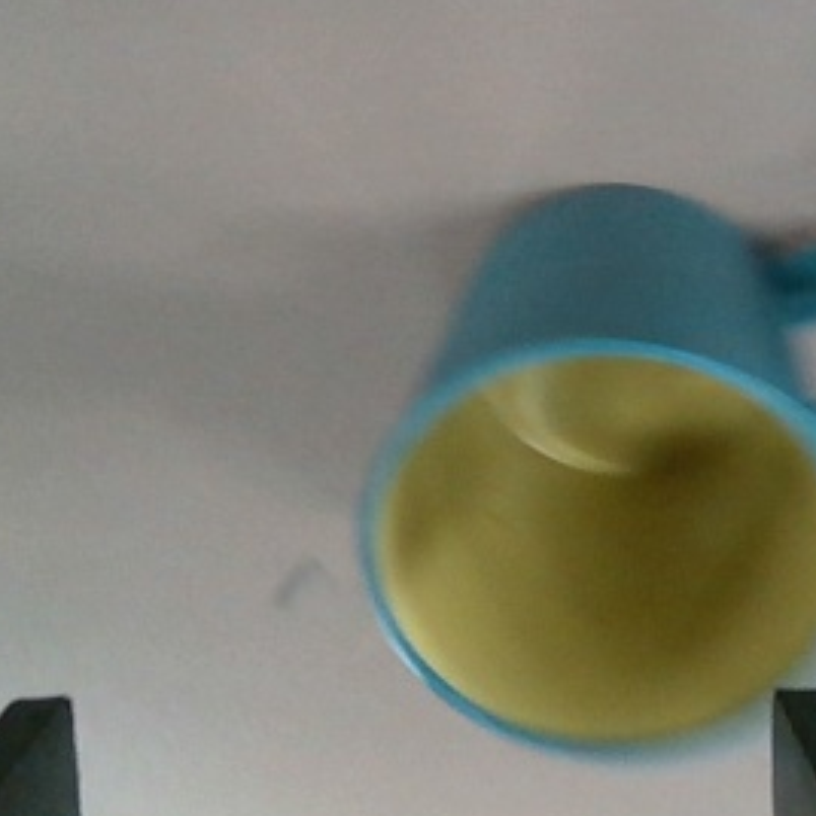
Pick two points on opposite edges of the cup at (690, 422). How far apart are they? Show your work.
Physical span ≈ 12.2 cm
Opposite edges: (486, 723), (809, 247)
Apparent span = √((809 − 486)² + (723 − 247)²) = 575 px
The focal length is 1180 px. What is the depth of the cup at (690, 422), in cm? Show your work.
Distance = focal length × physical span / apparent span = 1180 × 12.2 / 575 = 25.0 cm
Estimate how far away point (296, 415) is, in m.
0.29
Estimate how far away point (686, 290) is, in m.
0.21
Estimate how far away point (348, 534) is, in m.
0.30
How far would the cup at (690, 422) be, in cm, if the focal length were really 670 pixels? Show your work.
Distance = focal length × physical span / apparent span = 670 × 12.2 / 575 = 14.2 cm
